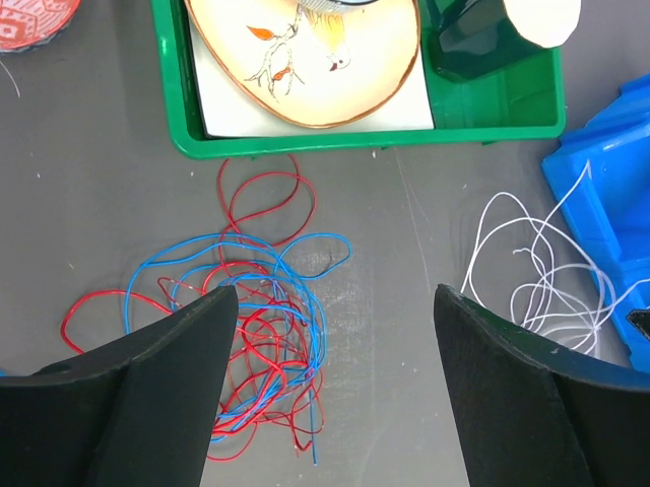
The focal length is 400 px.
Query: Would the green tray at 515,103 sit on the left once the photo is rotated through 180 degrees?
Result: Yes
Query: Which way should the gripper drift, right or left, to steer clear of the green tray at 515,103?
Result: Left
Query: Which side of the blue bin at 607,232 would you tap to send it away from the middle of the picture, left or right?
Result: Left
